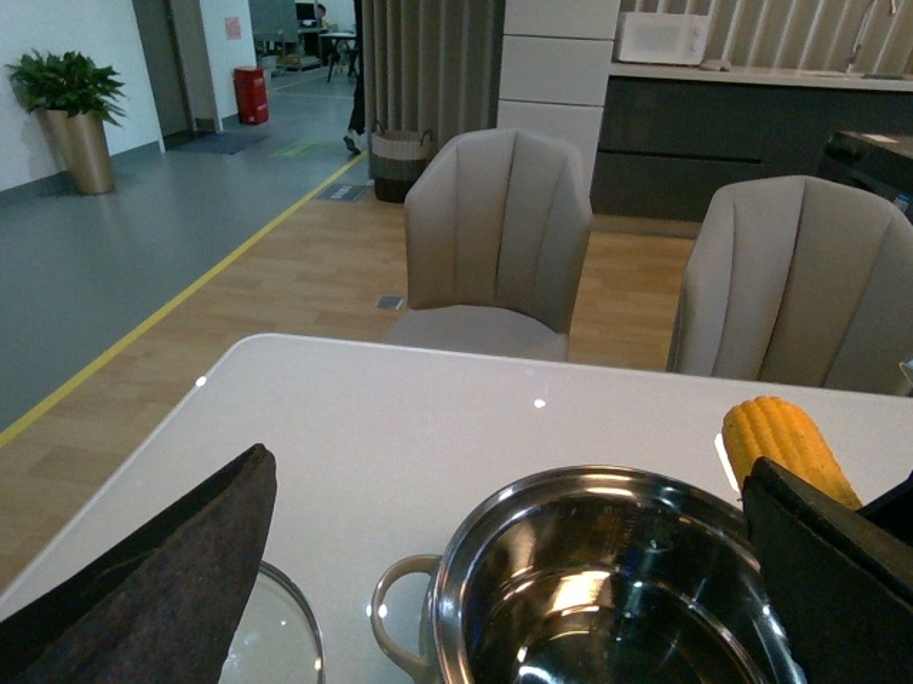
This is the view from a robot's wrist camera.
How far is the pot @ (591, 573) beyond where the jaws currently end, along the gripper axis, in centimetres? Approx. 19.5 centimetres.
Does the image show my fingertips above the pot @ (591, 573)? Yes.
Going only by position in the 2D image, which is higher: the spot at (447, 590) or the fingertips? The fingertips.
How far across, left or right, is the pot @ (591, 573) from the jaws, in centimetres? Right 8.9 centimetres.
